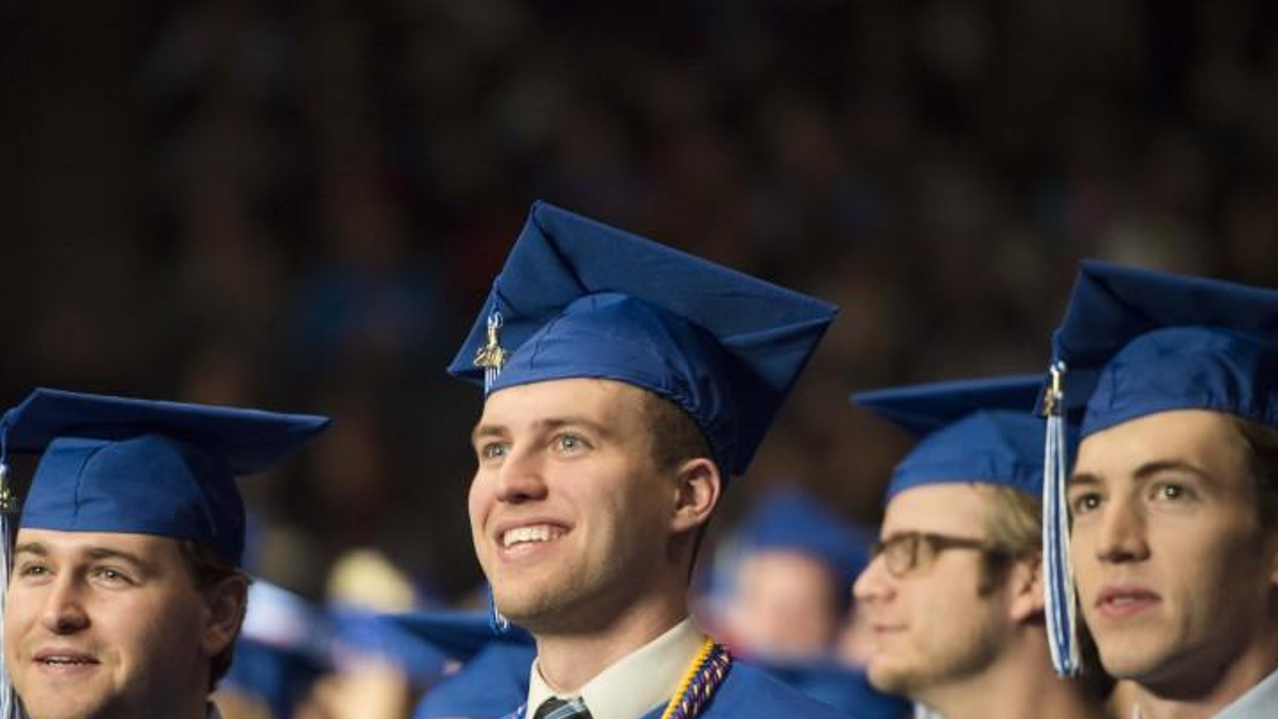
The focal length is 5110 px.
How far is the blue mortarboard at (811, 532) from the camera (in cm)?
1307.8
